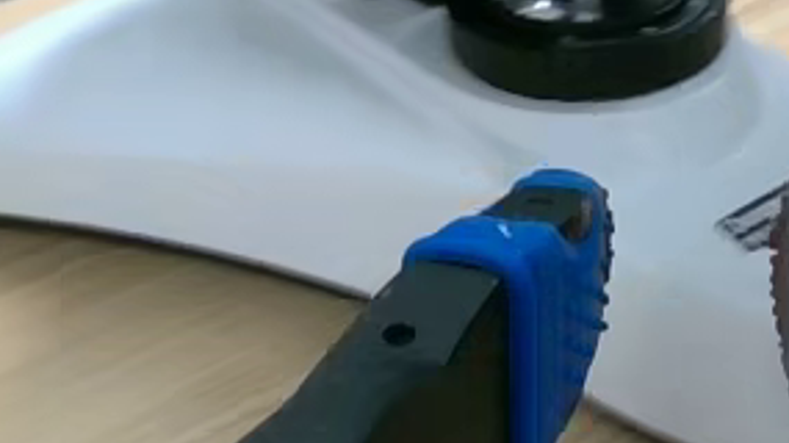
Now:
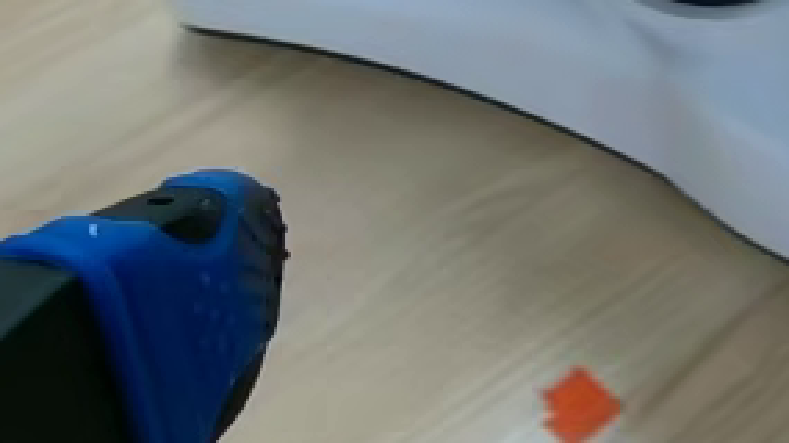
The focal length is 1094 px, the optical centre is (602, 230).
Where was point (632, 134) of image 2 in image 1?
hidden
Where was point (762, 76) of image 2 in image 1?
[646, 183]
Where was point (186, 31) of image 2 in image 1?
out of view
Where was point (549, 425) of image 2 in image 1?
out of view
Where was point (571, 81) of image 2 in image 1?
[402, 226]
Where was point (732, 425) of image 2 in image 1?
out of view
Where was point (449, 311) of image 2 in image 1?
out of view
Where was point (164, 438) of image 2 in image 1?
on the gripper
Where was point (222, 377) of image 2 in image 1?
on the gripper
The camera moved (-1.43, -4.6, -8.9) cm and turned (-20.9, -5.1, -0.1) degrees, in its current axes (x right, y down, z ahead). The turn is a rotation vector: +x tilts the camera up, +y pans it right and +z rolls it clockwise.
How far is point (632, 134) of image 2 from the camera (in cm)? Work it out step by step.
Match in image 1: hidden, so can't triangulate
Depth ≈ 32.2 cm
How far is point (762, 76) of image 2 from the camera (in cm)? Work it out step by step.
Match in image 1: (646, 183)
Lens distortion: small
With the camera's turn undone = (646, 183) rotated by (20.9, 5.1, 0.1) degrees = (754, -245)
Disparity in y = -245 - 76 = -321 px
Pixels from centre = -245 - 230 = -475 px
Depth = (focal length * move down - pixels from centre * move ahead) / disparity = (1094 * (-4.6) - (-475) * (-8.9)) / (-321) = (-5032.4 - 4227.5) / (-321) = -9259.9 / (-321) = 28.8 cm
